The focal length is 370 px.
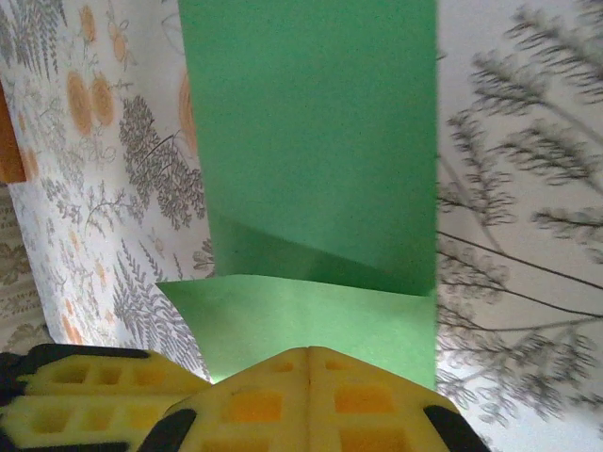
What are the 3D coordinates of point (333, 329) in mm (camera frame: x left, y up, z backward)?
(-10, -34, -122)

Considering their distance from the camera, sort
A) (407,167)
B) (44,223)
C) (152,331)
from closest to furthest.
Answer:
(407,167), (152,331), (44,223)

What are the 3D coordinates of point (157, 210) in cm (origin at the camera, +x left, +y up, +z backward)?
(7.8, 0.8, -19.6)

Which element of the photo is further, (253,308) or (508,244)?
(253,308)

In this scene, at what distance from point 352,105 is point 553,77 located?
4.6 cm

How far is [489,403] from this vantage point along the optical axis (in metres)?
0.093

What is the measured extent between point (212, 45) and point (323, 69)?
54 mm

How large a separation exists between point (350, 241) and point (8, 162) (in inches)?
17.58

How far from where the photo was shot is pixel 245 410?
7.3 cm

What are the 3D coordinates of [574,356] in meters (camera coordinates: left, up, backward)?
(-0.057, -0.028, -0.077)

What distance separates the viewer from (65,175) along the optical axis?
299 millimetres

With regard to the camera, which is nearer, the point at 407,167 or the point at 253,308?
the point at 407,167

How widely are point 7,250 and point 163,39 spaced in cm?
58.8

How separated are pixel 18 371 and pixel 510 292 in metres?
0.146

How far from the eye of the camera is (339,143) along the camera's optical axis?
0.344 feet

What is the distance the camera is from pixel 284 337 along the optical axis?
137 millimetres

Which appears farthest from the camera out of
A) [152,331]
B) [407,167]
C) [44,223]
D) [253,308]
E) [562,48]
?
[44,223]

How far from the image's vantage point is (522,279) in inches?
3.16

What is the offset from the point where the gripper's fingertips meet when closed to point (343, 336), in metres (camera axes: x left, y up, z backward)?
(-0.012, -0.001, -0.027)

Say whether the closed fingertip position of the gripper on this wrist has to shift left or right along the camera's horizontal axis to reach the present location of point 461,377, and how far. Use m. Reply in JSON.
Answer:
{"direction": "right", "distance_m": 0.040}

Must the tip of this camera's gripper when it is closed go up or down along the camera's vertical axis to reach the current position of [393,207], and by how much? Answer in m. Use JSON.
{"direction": "up", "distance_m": 0.040}

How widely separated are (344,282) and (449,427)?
62 millimetres

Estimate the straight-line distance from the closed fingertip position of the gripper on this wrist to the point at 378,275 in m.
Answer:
0.032

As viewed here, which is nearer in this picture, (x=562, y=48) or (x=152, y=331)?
(x=562, y=48)

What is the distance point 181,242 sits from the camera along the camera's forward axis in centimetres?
18.6

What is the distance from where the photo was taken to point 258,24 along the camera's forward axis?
0.115 metres

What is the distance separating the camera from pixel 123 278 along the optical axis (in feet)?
0.861
